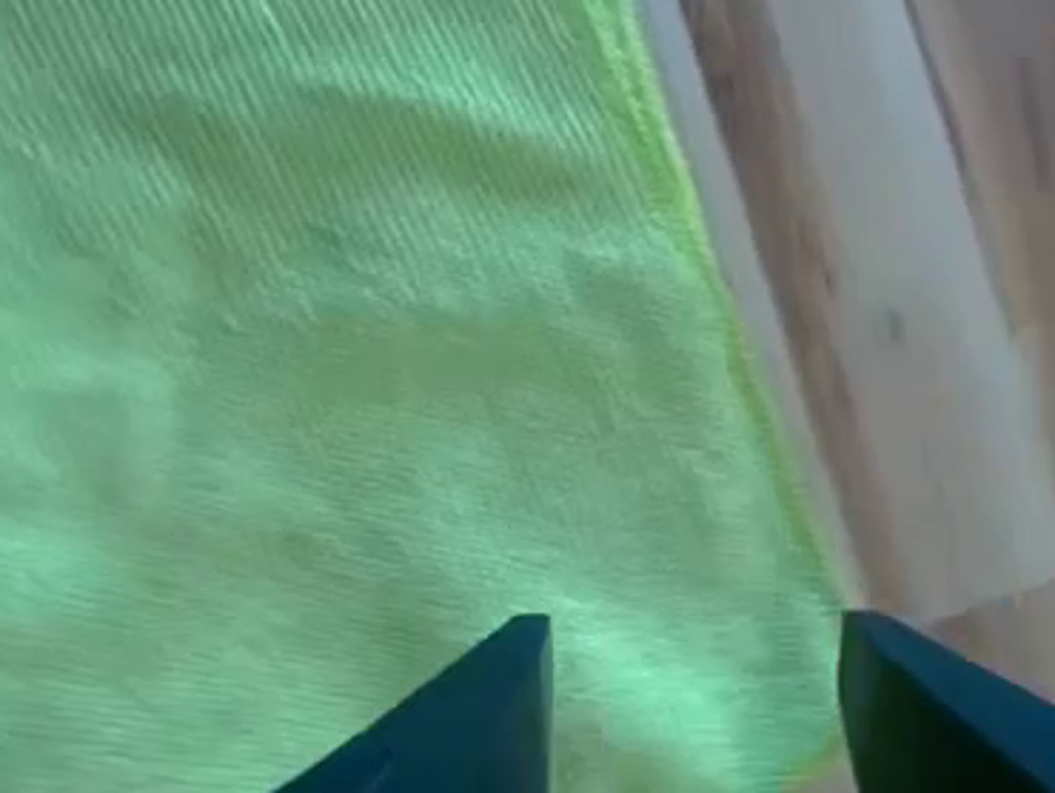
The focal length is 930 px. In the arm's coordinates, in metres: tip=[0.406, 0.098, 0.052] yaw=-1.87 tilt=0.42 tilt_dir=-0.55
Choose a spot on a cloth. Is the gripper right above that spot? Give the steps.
Cloth: pixel (243, 352)
Where the gripper would land: (635, 612)
Error right in the image ≈ -0.069 m
Error up in the image ≈ 0.045 m
Image right, in the arm's axes = (cos(yaw), sin(yaw)) = (cos(-1.87), sin(-1.87)) = (-0.295, -0.956)
Image up, in the arm's axes = (-sin(yaw), cos(yaw)) = (0.956, -0.295)
Move = error right * image right + error up * image up = -0.069 * (-0.295, -0.956) + 0.045 * (0.956, -0.295) = (0.063, 0.053) m
Target = tip + move = (0.406, 0.098) + (0.063, 0.053) = (0.469, 0.151) m
Length of the move = sqrt(0.063^2 + 0.053^2) = 0.082 m
Lined up (within 0.02 m)? 0.082 >= 0.02, so no
